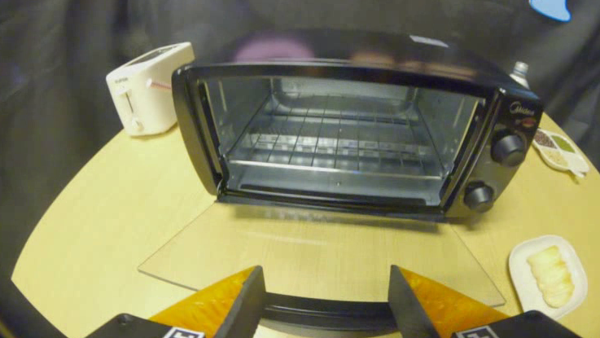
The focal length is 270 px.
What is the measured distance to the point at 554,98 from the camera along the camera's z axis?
526 millimetres

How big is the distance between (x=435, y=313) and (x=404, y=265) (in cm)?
18.1

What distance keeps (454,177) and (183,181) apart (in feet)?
1.158

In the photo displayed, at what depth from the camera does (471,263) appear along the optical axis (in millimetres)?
239

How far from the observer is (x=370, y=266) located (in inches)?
9.90

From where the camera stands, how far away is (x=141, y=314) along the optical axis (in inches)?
7.95

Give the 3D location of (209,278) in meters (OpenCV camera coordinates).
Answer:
(-0.097, 0.129, 0.245)

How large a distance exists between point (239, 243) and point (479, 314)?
0.827 feet

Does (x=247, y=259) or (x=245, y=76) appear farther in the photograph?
(x=247, y=259)

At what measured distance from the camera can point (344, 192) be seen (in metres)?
0.288

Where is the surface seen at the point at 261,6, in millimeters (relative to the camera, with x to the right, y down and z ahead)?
(-120, -502, 590)

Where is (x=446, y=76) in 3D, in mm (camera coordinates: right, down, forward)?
(109, -82, 170)

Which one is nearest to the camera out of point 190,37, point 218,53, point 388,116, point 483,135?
point 483,135

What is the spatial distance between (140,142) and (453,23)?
2.592 feet

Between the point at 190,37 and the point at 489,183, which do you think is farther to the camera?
the point at 190,37

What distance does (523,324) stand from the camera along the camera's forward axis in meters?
0.051

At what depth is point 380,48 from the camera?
0.751ft

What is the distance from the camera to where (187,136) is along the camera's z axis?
24.3 centimetres

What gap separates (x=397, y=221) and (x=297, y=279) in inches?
5.57

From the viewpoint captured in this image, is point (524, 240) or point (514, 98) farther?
point (524, 240)

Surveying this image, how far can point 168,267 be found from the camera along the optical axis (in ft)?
0.833

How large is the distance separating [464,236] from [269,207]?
0.806ft

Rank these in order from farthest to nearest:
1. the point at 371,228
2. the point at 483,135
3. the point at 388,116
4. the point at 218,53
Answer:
the point at 388,116
the point at 371,228
the point at 218,53
the point at 483,135
